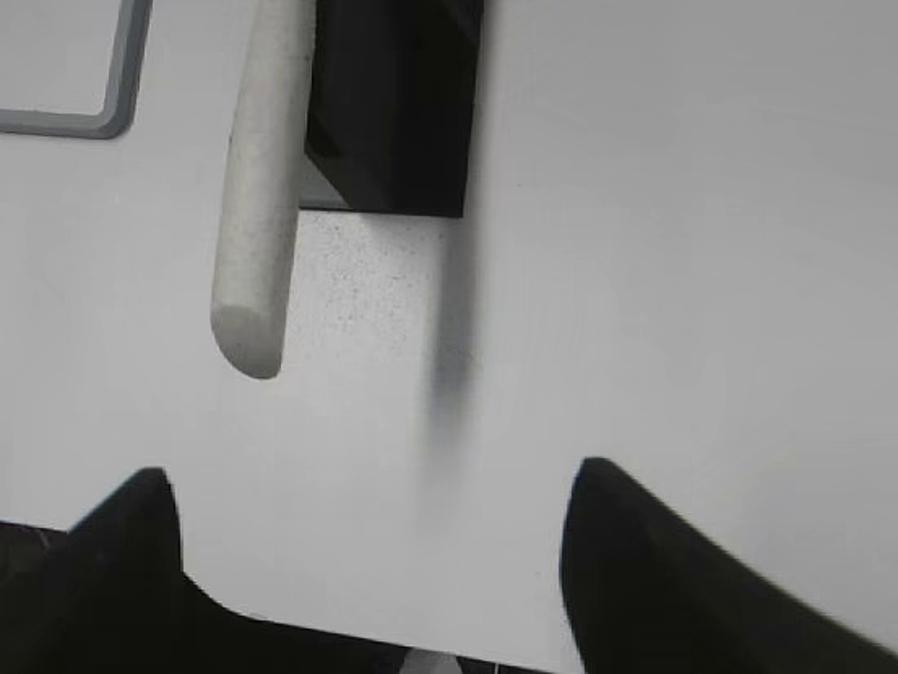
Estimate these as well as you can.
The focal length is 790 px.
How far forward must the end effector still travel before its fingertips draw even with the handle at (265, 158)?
Approximately 11.5 centimeters.
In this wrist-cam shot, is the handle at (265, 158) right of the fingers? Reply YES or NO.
NO.
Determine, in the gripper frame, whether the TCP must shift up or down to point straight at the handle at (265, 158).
Up.
